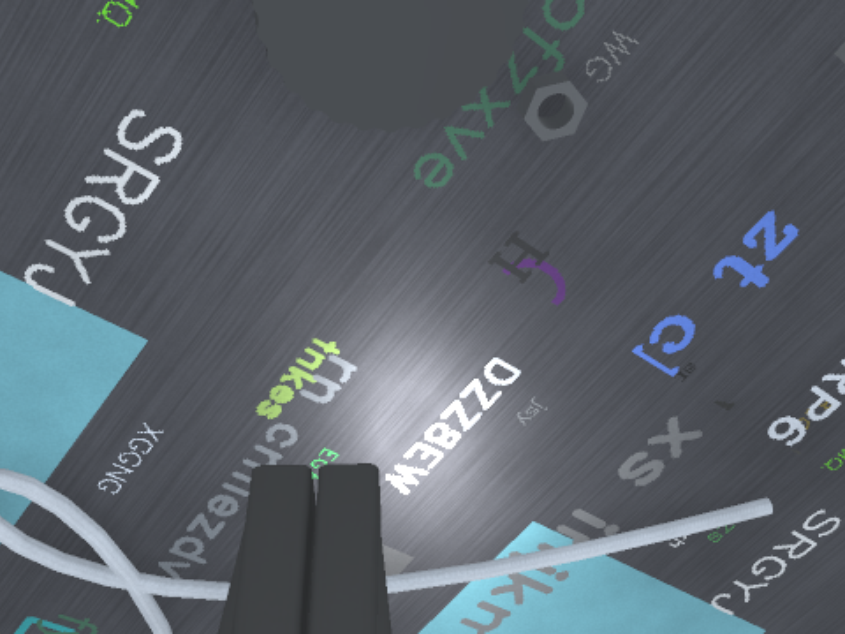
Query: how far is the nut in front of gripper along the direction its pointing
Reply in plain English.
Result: 12.6 centimeters or so.
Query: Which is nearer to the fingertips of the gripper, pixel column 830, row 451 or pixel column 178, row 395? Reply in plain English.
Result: Pixel column 178, row 395 sits closer.
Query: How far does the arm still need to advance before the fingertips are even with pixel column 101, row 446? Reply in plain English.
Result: About 10.0 centimeters along the axis.
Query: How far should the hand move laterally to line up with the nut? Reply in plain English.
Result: Looks like 4.6 centimeters right.
